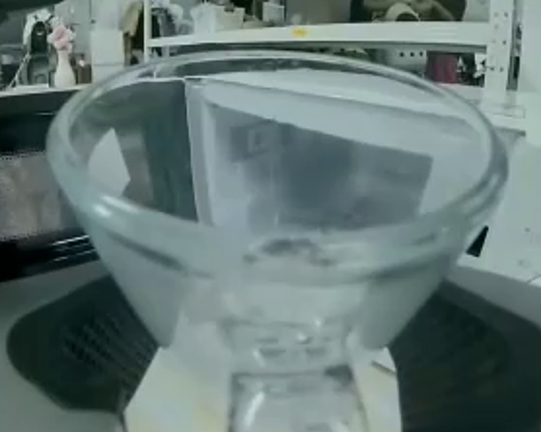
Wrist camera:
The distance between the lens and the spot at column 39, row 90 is 9.3 inches.
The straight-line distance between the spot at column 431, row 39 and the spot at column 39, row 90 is 29.4 inches.
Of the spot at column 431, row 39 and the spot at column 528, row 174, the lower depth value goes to the spot at column 528, row 174.
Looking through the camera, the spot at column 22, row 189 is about 10.8 inches away.
